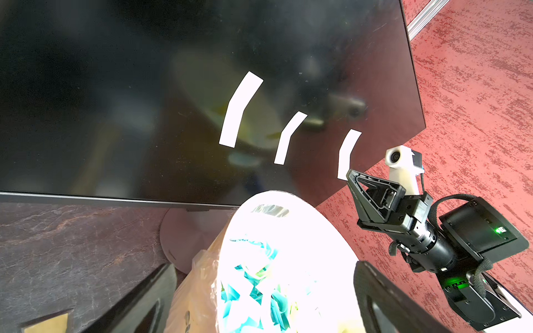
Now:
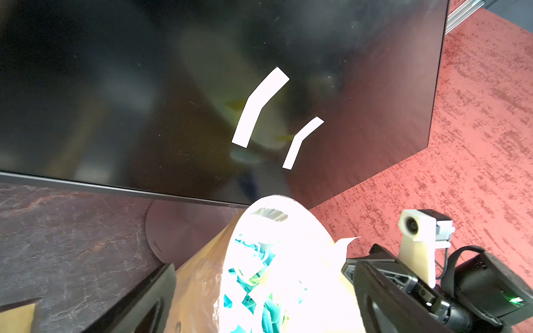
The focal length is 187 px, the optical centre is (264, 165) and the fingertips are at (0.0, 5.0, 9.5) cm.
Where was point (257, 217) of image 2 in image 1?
[257, 214]
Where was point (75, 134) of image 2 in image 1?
[91, 155]
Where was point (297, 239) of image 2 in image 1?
[301, 232]
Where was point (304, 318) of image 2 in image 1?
[314, 308]
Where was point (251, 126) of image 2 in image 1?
[236, 127]
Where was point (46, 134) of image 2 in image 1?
[67, 158]
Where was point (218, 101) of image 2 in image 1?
[206, 108]
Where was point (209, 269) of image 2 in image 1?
[208, 258]
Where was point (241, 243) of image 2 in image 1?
[248, 242]
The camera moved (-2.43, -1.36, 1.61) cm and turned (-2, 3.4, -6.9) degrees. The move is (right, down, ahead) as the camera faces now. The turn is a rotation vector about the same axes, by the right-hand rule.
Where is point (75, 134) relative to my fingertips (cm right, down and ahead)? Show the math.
Same point in image 1: (91, 155)
Lens distortion: small, but non-square pixels can throw off triangulation
Estimated depth ≈ 14.9 cm
Right of the camera ≈ -15.2 cm
Down from the camera ≈ -2.3 cm
Offset = (right, down, depth) - fingertips = (-15.2, -2.3, 14.9) - (0.0, 5.0, 9.5) = (-15.2, -7.3, 5.4) cm
Between the fingers? no
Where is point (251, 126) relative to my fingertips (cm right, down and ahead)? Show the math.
Same point in image 1: (236, 127)
Lens distortion: small
With the camera's turn undone = (236, 127) rotated by (2, -3.4, 6.9) degrees = (230, 116)
Parallax in x = 230 - 251 = -21 px
Pixels from centre = 230 - 264 = -34 px
Depth = (focal length * move right - pixels from centre * move ahead) / parallax = (187 * (-2.43) - (-34) * 1.61) / (-21) = (-454.41 - (-54.74)) / (-21) = -399.67 / (-21) = 19.0 cm
Right of the camera ≈ -1.4 cm
Down from the camera ≈ -3.7 cm
Offset = (right, down, depth) - fingertips = (-1.4, -3.7, 19.0) - (0.0, 5.0, 9.5) = (-1.4, -8.7, 9.5) cm
Between the fingers? no
